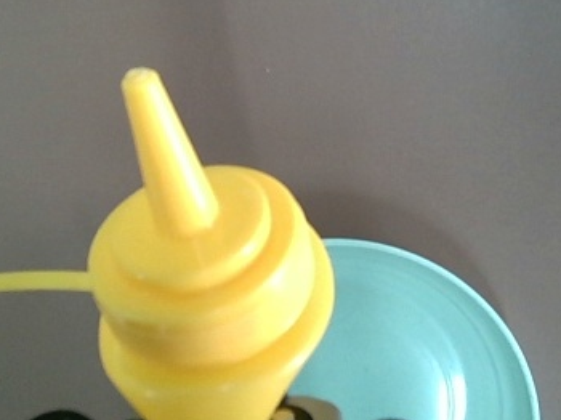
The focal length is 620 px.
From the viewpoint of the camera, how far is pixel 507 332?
12.40 inches

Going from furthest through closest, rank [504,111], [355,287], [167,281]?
1. [355,287]
2. [504,111]
3. [167,281]

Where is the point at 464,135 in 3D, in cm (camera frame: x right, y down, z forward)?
(9.5, -3.9, 31.8)

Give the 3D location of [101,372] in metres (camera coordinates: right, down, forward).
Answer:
(-0.105, 0.095, 0.378)

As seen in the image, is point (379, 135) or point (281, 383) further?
point (379, 135)

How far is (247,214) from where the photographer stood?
0.350ft

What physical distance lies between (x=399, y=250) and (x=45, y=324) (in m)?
0.213

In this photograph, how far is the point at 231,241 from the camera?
0.338 feet

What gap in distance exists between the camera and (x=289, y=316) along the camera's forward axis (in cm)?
10.6

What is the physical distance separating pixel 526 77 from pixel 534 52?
0.013 m

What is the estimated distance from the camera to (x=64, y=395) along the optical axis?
38.5cm

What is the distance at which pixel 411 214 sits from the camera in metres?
0.330

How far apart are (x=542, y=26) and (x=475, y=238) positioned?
114 mm

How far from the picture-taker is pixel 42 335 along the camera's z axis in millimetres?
379

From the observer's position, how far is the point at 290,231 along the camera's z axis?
0.355 ft

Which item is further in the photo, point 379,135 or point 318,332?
point 379,135

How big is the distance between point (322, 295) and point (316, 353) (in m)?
0.245

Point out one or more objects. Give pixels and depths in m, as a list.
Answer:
- squeeze bottle (201, 287): 0.099 m
